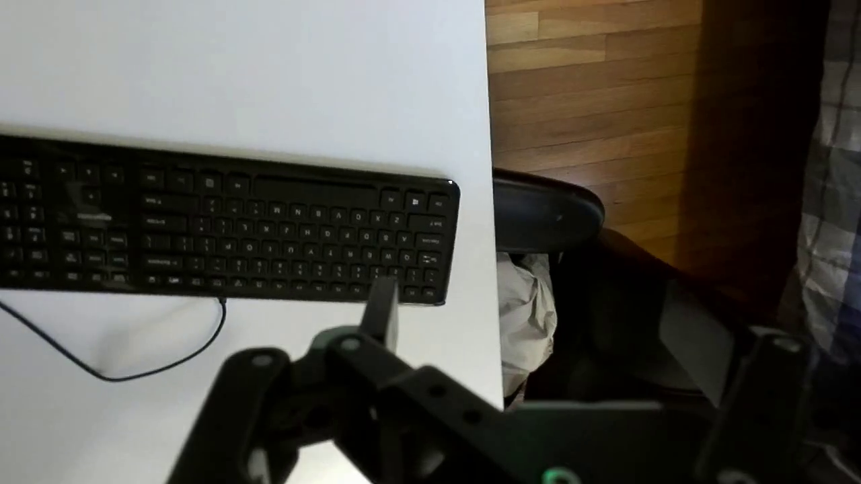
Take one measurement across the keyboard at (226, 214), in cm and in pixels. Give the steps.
Real size ≈ 13.4 cm
Endpoints: (221, 296), (230, 158)
Size in the image = sqrt((230 - 221)^2 + (296 - 158)^2) = 138 px
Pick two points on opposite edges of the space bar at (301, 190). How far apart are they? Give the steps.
Real size ≈ 11.4 cm
Endpoints: (254, 186), (378, 198)
Size in the image = sqrt((378 - 254)^2 + (198 - 186)^2) = 125 px
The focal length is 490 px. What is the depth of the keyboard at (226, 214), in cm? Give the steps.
Depth = focal length * real size / size in the image = 490 * 13.4 / 138 = 47.6 cm
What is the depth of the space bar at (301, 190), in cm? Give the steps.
Depth = focal length * real size / size in the image = 490 * 11.4 / 125 = 44.7 cm
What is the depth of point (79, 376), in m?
0.510
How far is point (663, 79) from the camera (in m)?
1.260
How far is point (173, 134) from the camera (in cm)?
44.2
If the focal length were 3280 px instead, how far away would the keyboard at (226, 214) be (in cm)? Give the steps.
Depth = focal length * real size / size in the image = 3280 * 13.4 / 138 = 318.5 cm
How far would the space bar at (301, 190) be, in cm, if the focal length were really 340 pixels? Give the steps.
Depth = focal length * real size / size in the image = 340 * 11.4 / 125 = 31.0 cm
